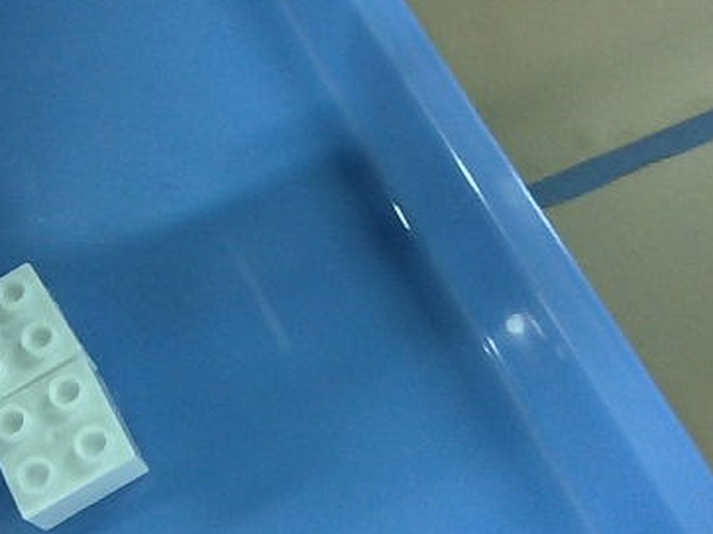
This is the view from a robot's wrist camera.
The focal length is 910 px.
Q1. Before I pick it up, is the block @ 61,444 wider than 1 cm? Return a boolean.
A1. True

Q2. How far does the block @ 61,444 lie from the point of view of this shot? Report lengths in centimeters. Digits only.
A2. 23.9

